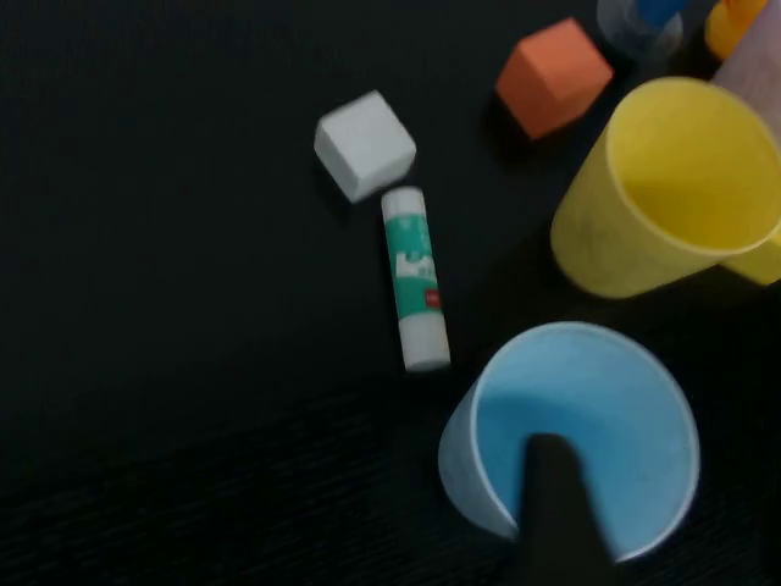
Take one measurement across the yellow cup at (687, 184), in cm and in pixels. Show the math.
Actual size ≈ 10.2 cm
Edges: (620, 298), (739, 99)
Size in the image = √((739 − 620)² + (298 − 99)²) = 232 px
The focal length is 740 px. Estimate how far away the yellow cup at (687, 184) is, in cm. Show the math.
Depth = focal length × actual size ÷ size in the image = 740 × 10.2 ÷ 232 = 32.5 cm
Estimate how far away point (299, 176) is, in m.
0.368
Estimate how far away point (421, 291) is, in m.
0.336
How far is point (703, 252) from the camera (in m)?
0.278
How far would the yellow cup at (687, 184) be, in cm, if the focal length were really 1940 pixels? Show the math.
Depth = focal length × actual size ÷ size in the image = 1940 × 10.2 ÷ 232 = 85.3 cm
